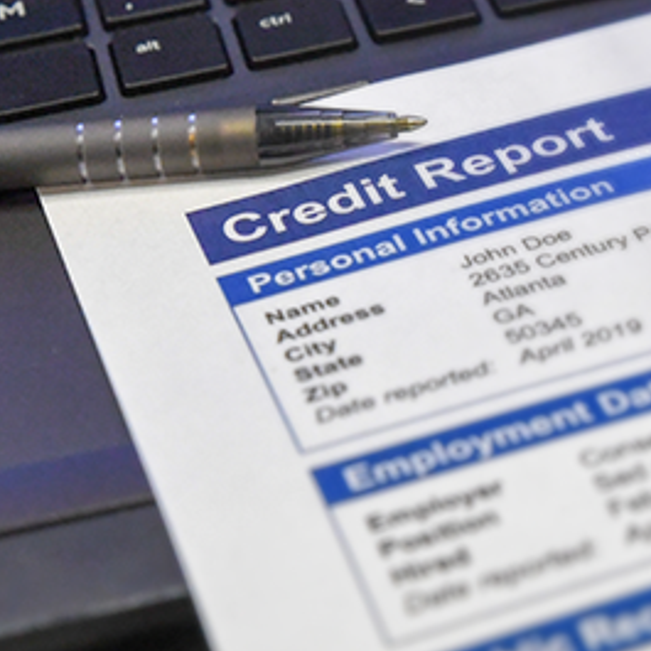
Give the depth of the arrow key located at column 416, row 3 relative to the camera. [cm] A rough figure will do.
32
